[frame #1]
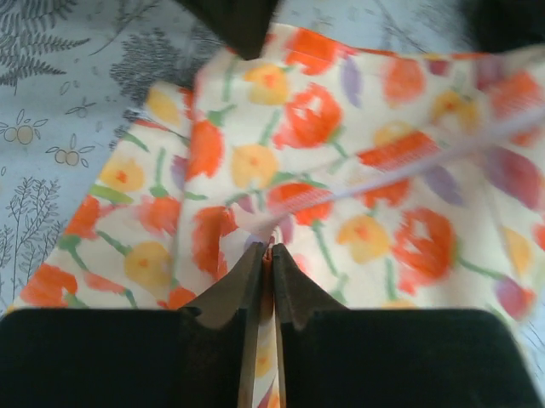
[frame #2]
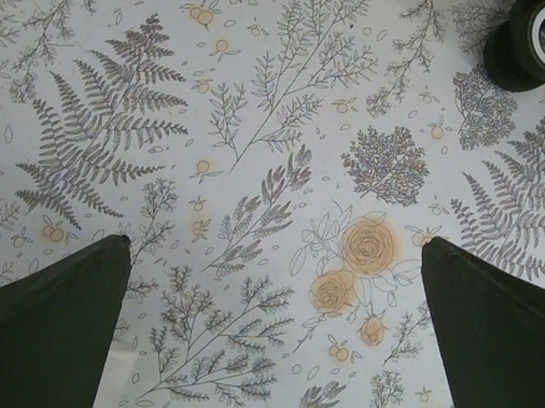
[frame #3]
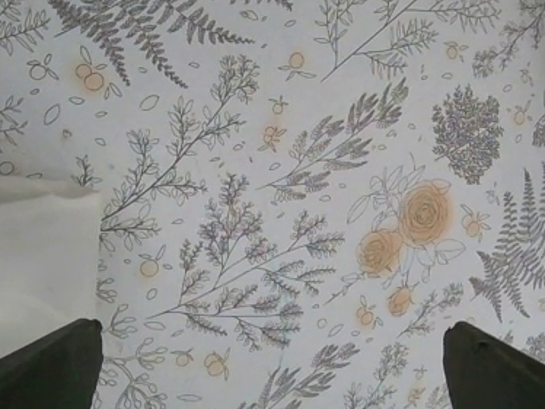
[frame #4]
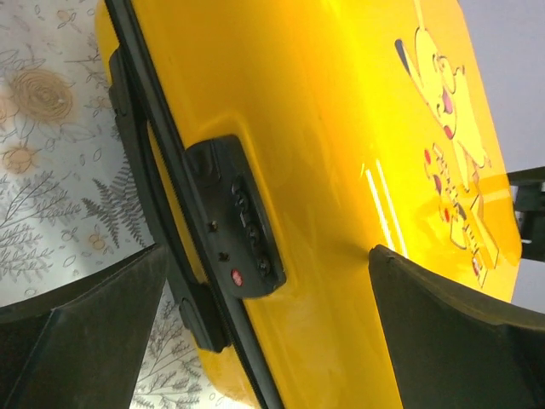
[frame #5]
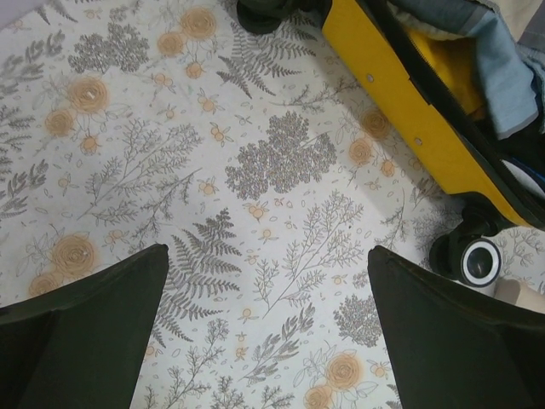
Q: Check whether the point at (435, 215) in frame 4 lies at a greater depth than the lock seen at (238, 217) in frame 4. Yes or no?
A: Yes.
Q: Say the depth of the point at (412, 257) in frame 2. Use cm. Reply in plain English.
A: 34.0 cm from the camera.
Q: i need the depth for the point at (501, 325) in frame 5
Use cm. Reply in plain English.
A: Depth: 6.3 cm.
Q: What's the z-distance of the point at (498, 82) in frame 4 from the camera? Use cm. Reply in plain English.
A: About 69.5 cm.
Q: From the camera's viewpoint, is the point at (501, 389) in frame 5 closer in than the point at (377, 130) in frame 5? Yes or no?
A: Yes.
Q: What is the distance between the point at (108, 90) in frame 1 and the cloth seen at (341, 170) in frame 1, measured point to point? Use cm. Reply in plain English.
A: approx 16.5 cm
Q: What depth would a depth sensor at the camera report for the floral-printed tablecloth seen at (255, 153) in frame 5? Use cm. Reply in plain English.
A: Around 37.4 cm.
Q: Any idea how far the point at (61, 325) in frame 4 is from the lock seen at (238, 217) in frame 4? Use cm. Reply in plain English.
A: About 8.8 cm, straight-line.
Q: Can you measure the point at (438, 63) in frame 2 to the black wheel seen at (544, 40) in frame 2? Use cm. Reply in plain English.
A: The distance is about 7.1 cm.
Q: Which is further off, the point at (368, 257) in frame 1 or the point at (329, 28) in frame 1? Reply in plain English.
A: The point at (329, 28) in frame 1 is deeper.
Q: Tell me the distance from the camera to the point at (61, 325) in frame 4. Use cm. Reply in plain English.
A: 7.6 cm from the camera.
